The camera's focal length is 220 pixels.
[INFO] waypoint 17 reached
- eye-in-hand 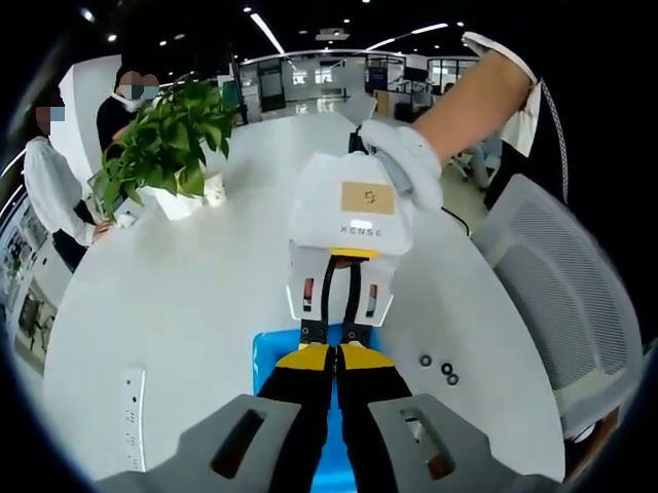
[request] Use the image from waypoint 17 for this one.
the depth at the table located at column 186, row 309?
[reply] about 27.0 cm
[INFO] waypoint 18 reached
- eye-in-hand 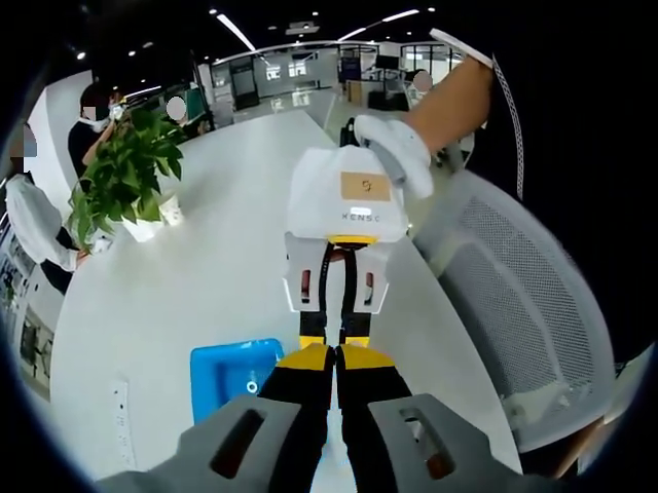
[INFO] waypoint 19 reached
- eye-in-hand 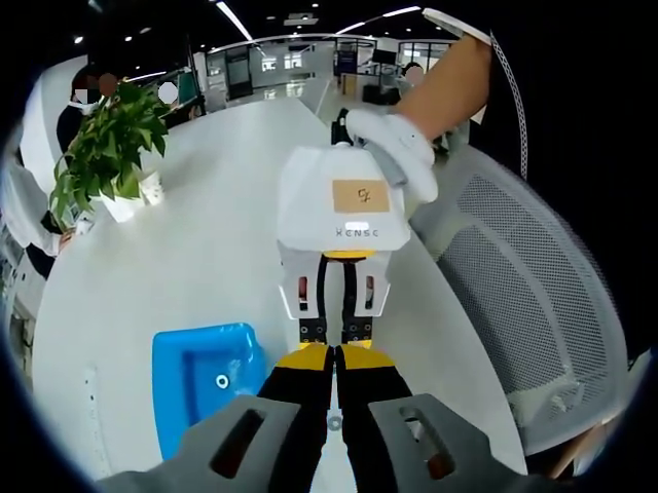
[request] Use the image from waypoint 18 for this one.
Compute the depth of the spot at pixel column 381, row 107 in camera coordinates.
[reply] about 394.7 cm
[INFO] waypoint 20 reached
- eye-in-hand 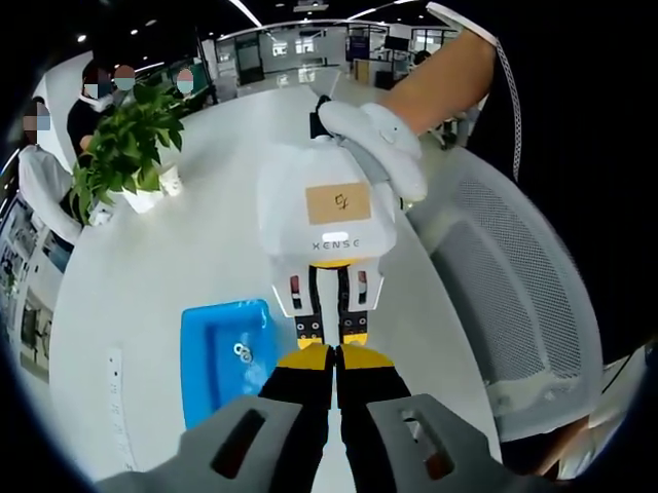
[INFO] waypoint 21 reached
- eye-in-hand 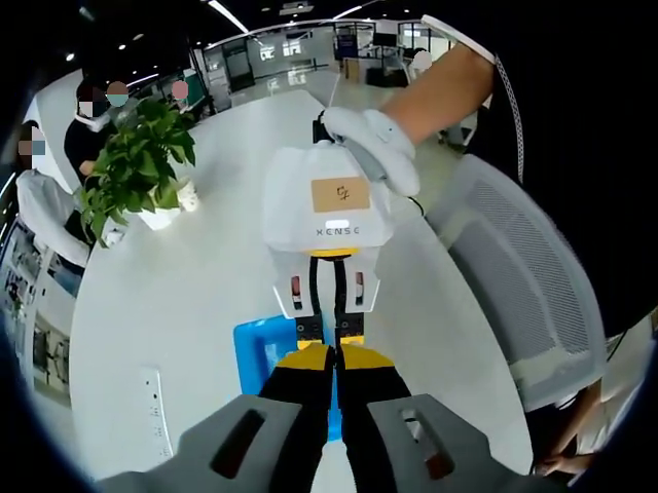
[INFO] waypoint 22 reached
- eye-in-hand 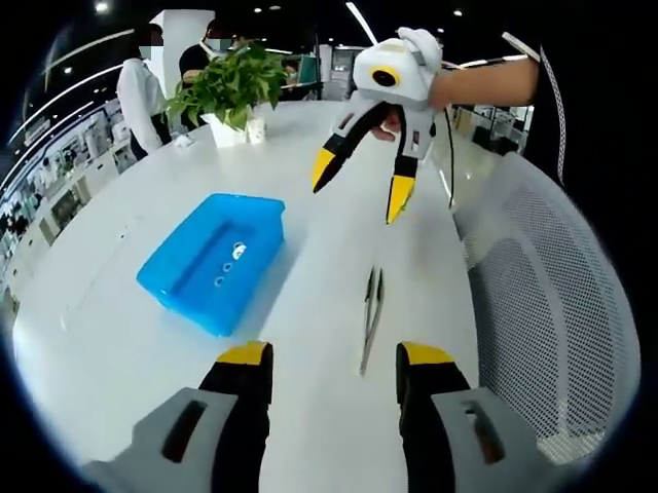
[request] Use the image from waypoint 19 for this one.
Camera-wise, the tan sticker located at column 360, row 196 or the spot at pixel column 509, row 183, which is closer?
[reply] the tan sticker located at column 360, row 196
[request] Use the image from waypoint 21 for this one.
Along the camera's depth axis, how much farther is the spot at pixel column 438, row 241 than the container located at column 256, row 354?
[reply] about 10.0 cm
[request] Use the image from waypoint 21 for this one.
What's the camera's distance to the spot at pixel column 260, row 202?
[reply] about 47.7 cm
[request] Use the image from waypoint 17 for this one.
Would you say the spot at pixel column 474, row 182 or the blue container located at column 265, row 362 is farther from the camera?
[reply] the spot at pixel column 474, row 182
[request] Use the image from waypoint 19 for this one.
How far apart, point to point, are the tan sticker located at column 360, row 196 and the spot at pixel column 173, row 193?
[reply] about 54.2 cm
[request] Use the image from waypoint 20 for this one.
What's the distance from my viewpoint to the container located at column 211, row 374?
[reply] about 21.6 cm
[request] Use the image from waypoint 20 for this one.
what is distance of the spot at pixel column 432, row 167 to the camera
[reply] about 173.5 cm
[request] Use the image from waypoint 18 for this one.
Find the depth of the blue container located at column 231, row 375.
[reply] about 22.8 cm
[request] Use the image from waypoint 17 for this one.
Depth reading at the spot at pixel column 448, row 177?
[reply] about 209.3 cm
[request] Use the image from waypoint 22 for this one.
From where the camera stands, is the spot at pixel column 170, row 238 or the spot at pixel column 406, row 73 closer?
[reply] the spot at pixel column 406, row 73
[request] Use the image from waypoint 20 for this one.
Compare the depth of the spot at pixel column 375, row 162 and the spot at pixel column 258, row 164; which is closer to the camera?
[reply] the spot at pixel column 375, row 162
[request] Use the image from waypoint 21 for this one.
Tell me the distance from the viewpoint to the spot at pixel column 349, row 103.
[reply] about 285.5 cm
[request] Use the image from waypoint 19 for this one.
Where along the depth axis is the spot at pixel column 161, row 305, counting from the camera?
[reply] about 23.2 cm
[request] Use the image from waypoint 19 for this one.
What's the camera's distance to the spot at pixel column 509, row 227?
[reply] about 21.6 cm
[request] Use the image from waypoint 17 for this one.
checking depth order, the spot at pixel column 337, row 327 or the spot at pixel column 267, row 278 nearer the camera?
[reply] the spot at pixel column 337, row 327
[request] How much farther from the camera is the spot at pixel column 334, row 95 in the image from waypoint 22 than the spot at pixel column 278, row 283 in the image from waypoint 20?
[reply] 353.9 cm
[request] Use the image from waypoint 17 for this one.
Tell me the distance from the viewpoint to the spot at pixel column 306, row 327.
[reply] about 16.7 cm
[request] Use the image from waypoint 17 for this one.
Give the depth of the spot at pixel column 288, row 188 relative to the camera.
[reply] about 51.0 cm
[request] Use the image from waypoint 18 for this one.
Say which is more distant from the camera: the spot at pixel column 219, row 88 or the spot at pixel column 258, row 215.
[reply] the spot at pixel column 219, row 88
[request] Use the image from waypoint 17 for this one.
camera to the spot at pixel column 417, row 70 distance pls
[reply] about 318.0 cm
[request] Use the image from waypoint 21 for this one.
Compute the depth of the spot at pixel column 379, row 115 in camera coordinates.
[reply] about 9.5 cm
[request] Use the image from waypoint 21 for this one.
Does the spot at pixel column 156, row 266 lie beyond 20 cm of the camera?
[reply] yes
